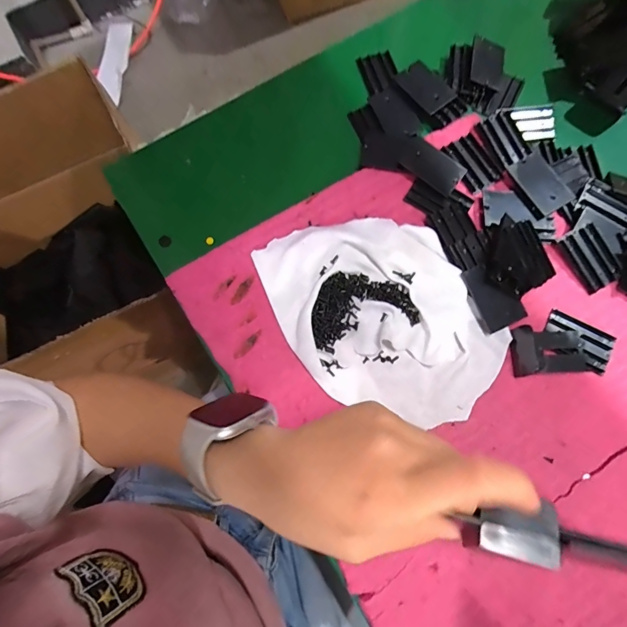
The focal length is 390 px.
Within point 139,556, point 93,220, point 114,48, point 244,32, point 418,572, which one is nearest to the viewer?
point 139,556

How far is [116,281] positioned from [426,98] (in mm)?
907

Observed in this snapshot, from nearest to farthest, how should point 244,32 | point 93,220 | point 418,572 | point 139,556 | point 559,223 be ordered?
point 139,556 → point 418,572 → point 559,223 → point 93,220 → point 244,32

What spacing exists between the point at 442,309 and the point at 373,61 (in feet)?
0.875

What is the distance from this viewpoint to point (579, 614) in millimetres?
280

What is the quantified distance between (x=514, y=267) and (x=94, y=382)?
353mm

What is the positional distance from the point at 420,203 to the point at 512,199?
80 mm

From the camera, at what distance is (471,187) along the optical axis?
0.357 m

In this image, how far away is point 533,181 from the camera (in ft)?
1.127

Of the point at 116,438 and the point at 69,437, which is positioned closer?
the point at 69,437

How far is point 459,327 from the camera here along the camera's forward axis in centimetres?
32.2

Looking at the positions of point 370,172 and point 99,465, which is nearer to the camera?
point 99,465

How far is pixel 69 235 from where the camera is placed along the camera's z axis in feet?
3.496

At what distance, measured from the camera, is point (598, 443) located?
306mm

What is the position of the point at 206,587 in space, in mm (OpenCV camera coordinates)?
(-77, 197, 281)

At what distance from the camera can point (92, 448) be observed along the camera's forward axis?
0.304 m

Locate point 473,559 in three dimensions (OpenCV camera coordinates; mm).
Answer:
(117, 180, 286)

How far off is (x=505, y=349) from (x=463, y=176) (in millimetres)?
159

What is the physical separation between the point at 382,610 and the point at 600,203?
38.1 cm

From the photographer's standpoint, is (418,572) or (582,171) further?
(582,171)

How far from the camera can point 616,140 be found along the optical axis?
37.9 centimetres

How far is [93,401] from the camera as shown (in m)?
0.309

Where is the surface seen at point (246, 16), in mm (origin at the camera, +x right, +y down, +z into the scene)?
(-232, -1030, 1352)
